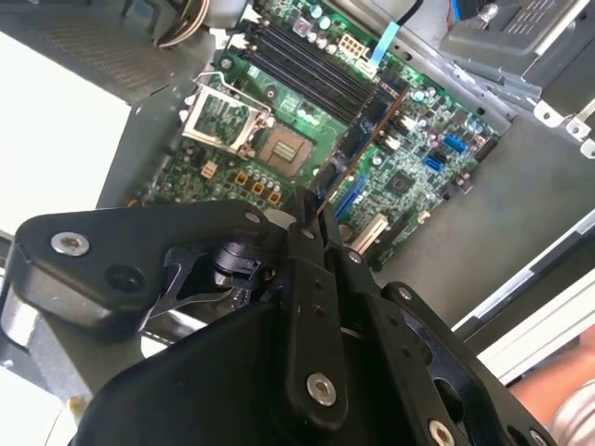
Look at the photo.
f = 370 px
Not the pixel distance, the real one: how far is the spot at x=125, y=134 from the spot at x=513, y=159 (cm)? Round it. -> 30 centimetres.
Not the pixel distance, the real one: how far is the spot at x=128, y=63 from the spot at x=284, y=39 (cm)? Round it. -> 12 centimetres.
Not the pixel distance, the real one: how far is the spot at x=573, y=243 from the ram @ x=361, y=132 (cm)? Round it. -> 15 centimetres.
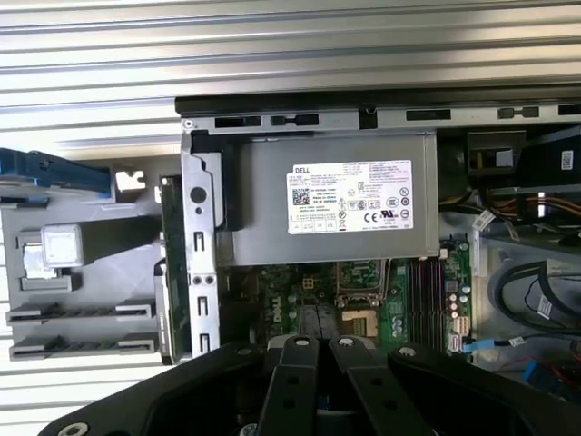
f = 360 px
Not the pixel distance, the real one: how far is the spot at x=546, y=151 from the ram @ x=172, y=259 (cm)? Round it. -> 30 centimetres.
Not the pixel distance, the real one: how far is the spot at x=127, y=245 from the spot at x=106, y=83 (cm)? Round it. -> 18 centimetres.
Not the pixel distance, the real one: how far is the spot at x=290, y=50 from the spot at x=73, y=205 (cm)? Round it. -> 27 centimetres.
